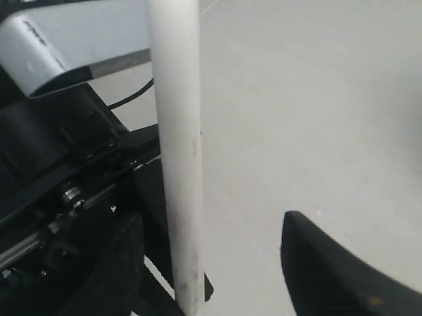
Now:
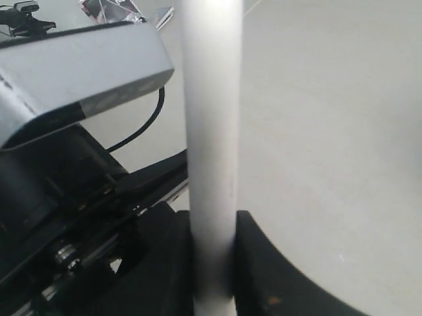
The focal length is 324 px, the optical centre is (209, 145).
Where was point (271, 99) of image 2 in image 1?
[265, 74]
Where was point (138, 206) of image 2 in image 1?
[135, 161]
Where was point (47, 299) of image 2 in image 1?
[53, 231]
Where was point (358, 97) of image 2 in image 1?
[347, 79]
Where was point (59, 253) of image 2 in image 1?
[66, 193]
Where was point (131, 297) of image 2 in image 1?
on the gripper
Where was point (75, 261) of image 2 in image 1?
[80, 201]
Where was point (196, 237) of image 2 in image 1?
moved
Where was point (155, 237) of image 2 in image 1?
[150, 189]
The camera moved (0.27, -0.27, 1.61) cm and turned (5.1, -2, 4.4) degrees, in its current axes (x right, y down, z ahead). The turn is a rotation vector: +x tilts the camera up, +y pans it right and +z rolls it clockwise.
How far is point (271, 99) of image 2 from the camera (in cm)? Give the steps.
In image 1: (265, 74)
Lens distortion: small
With the camera's turn undone = (265, 74) rotated by (-5.1, 2, -4.4) degrees = (271, 99)
Shift in x = 271 - 271 = 0 px, too small to triangulate
Depth ≈ 50.3 cm
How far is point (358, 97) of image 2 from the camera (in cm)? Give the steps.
In image 1: (347, 79)
Lens distortion: small
With the camera's turn undone = (347, 79) rotated by (-5.1, 2, -4.4) degrees = (354, 97)
Shift in x = 354 - 358 = -4 px, too small to triangulate
Depth ≈ 41.0 cm
